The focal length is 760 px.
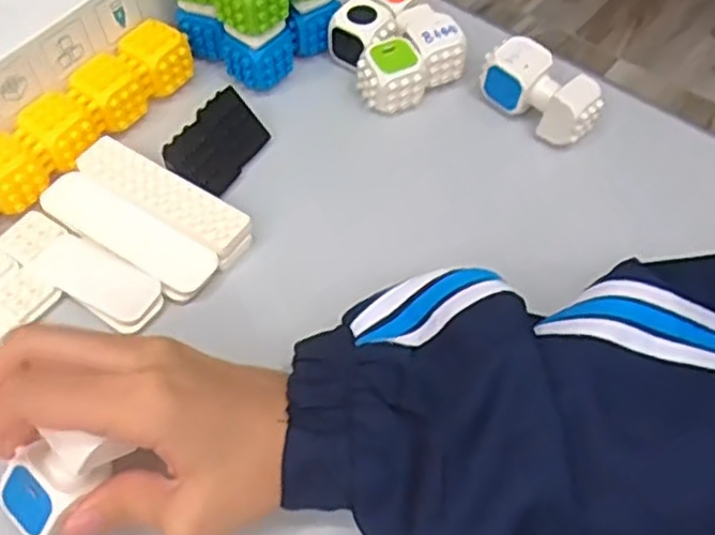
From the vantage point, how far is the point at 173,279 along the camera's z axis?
14.71 inches

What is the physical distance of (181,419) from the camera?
267mm

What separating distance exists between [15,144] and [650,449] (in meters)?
0.333

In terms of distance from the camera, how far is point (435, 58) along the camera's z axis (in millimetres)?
439

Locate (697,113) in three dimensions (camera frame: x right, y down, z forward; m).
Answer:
(0.580, -0.262, 1.298)

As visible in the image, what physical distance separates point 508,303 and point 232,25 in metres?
0.224

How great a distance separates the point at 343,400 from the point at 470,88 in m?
0.236

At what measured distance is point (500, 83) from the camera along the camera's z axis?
43.2 centimetres

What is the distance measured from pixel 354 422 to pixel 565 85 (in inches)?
9.29

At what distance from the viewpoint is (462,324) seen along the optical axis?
0.312m

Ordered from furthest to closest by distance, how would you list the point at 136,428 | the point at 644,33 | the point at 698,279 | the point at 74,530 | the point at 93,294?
the point at 644,33 > the point at 93,294 > the point at 698,279 > the point at 74,530 > the point at 136,428

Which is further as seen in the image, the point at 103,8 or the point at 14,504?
the point at 103,8

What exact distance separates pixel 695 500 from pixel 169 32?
359 mm

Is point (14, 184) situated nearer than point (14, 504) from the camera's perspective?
No

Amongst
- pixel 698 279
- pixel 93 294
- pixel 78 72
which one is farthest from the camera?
pixel 78 72

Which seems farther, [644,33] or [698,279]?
[644,33]

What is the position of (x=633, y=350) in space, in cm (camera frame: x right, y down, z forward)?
(10.9, 3.3, 30.0)

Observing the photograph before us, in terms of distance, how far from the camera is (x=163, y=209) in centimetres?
39.1

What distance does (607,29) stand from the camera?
133.3 cm

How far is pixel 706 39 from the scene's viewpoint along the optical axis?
1.358 meters

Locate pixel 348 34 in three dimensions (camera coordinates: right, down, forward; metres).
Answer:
(-0.005, -0.137, 0.446)

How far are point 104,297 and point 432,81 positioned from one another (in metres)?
0.223

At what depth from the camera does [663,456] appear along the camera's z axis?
0.895 feet
